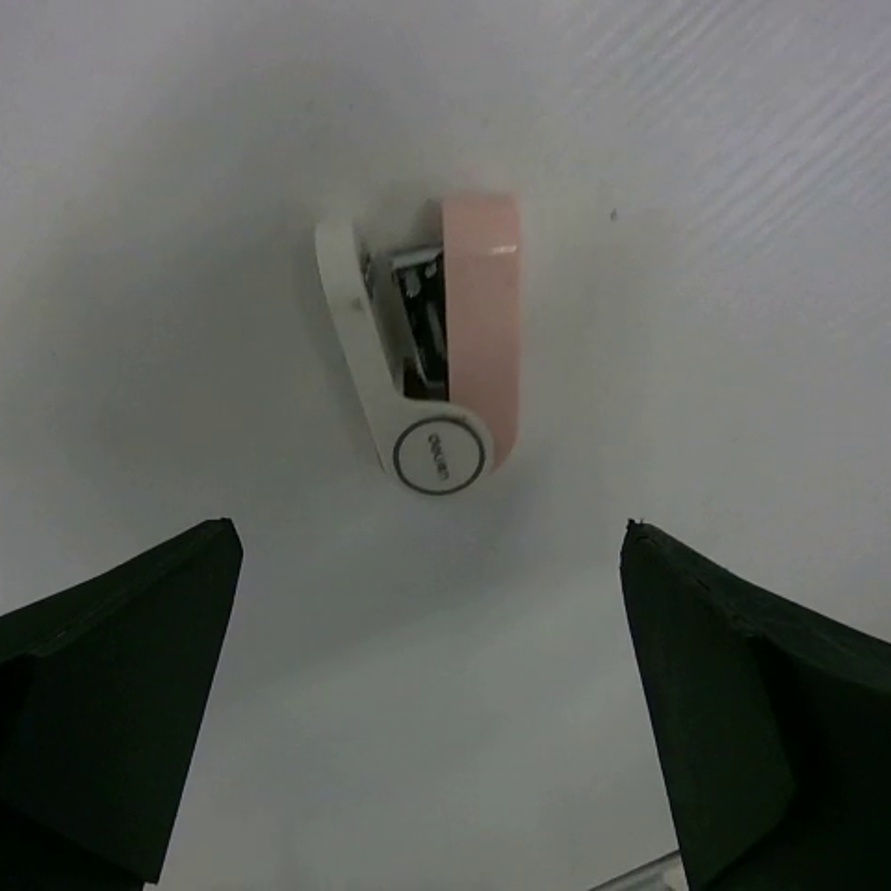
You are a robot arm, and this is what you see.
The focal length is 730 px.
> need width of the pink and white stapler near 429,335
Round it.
approximately 0.04 m
